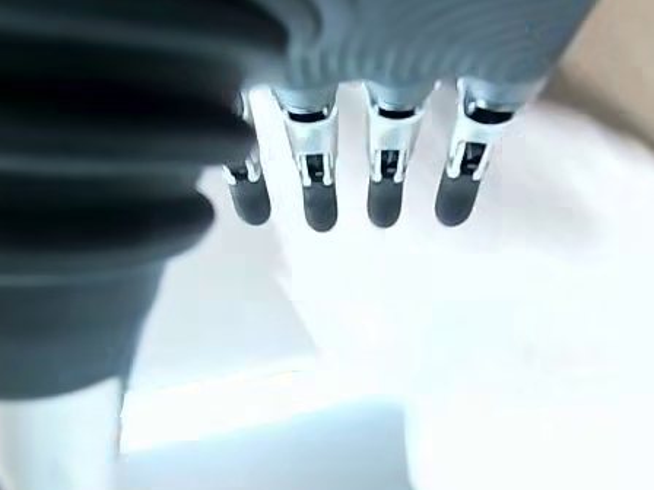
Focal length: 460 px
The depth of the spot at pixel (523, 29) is 0.08 m.
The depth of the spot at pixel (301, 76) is 0.08 m.
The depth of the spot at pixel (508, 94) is 0.10 m.
